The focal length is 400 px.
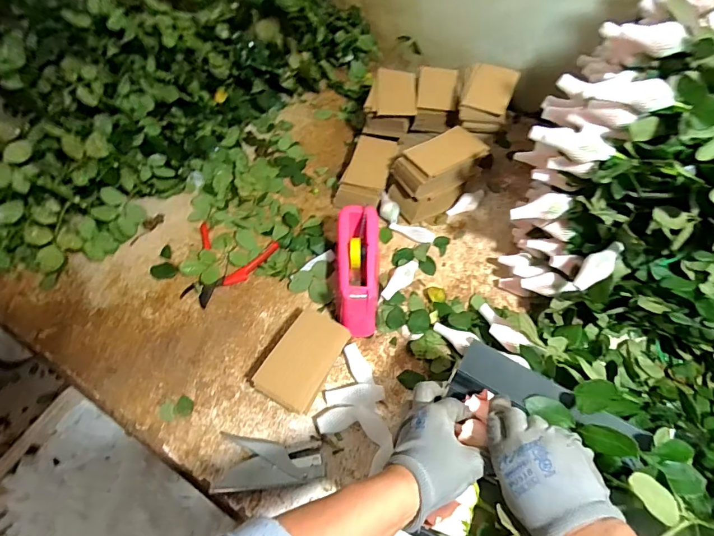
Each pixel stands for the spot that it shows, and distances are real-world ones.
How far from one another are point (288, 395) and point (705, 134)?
2.084 ft

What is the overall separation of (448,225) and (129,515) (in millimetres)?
938

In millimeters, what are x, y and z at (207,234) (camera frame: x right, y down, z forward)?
(-287, -65, 768)

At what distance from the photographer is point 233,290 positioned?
71.0 centimetres

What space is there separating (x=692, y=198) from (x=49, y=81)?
1.10 metres

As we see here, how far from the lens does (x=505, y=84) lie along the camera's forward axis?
0.77 m

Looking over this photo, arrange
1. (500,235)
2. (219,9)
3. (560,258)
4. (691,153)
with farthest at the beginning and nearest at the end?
(219,9) > (500,235) > (560,258) > (691,153)

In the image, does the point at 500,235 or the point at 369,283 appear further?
the point at 500,235

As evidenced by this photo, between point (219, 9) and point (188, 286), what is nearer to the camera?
point (188, 286)

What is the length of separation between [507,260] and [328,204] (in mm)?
363

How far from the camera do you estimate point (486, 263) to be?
0.76m

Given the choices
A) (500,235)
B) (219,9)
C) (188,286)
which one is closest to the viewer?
(188,286)

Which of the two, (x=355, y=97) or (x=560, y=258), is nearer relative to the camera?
(x=560, y=258)

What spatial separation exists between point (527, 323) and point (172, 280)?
59.7 cm

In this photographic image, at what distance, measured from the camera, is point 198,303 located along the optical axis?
697 millimetres

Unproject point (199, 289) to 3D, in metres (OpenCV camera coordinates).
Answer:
(-0.277, 0.038, 0.705)

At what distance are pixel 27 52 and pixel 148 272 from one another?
1.621 feet

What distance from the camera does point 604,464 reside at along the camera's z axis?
1.349 feet

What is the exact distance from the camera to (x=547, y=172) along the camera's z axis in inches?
22.99

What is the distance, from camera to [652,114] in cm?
50.7

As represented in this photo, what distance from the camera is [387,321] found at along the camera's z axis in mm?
684

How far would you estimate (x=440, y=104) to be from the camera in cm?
83.1

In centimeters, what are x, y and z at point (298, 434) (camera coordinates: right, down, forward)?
(-8.5, 24.3, 58.6)
